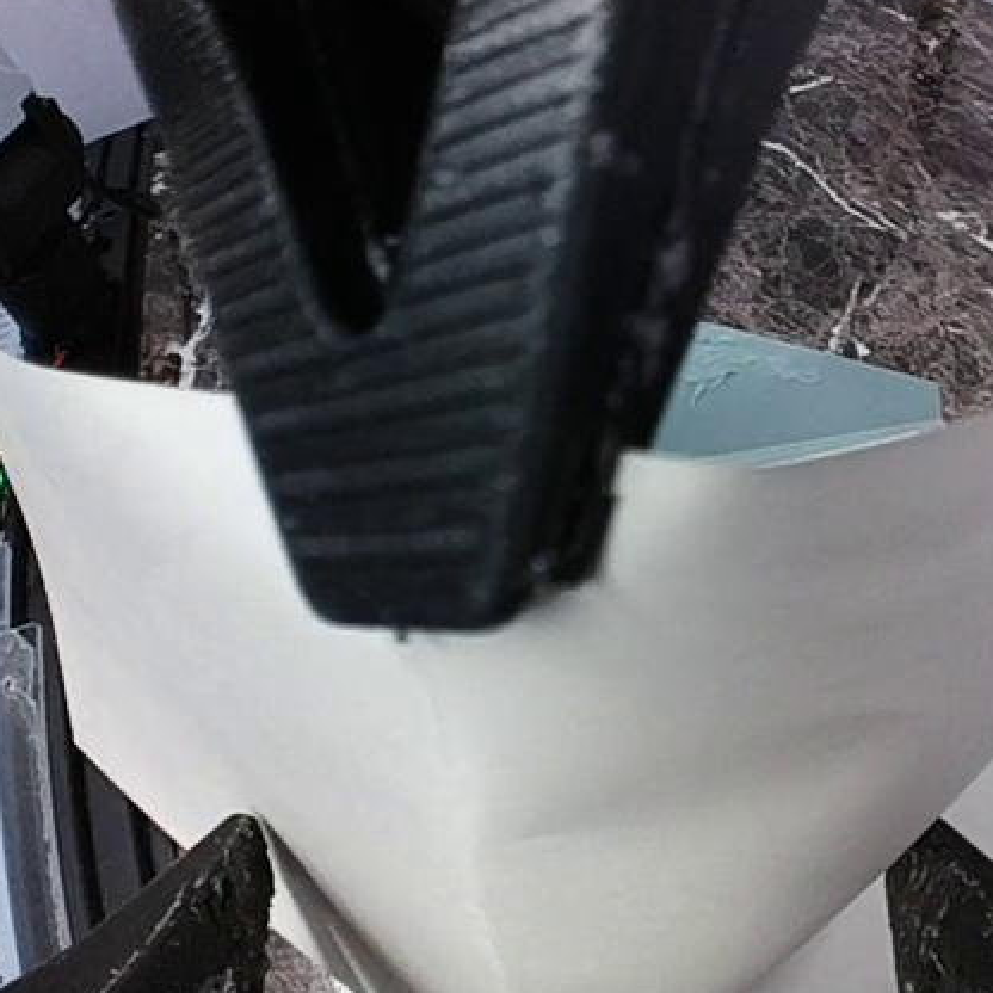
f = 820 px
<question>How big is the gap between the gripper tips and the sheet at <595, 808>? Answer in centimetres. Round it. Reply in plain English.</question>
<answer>The distance separating the sheet at <595, 808> from the fingertips is 6 centimetres.</answer>
